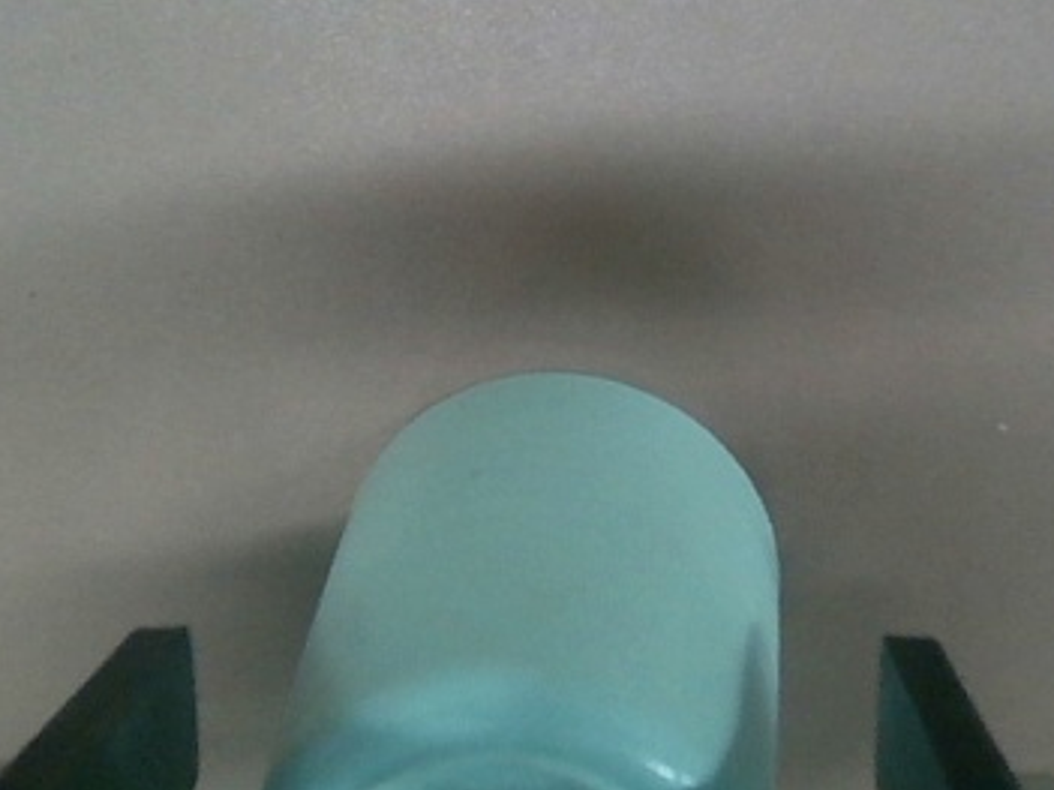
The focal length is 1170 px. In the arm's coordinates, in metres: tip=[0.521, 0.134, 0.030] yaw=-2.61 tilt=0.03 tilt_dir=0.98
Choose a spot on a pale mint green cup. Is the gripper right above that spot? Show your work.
Pale mint green cup: pixel (530, 704)
Where the gripper would land: (549, 665)
Gap right in the image ≈ 0.003 m
Gap up in the image ≈ 0.020 m (as if seen from straight overhead; perspective puts the point's pixel below the landing spot)
Image right, in the arm's axes = (cos(yaw), sin(yaw)) = (cos(-2.61), sin(-2.61)) = (-0.862, -0.507)
Image up, in the arm's axes = (-sin(yaw), cos(yaw)) = (0.507, -0.862)
Move = gap right × image right + gap up × image up = 0.003 × (-0.862, -0.507) + 0.020 × (0.507, -0.862) = (0.008, -0.019) m
Goal = tip + move = (0.521, 0.134) + (0.008, -0.019) = (0.529, 0.115) m
Length of the move = √(0.008² + (-0.019)²) = 0.021 m
Lined up (within 0.02 m)? 0.021 ≥ 0.02, so no
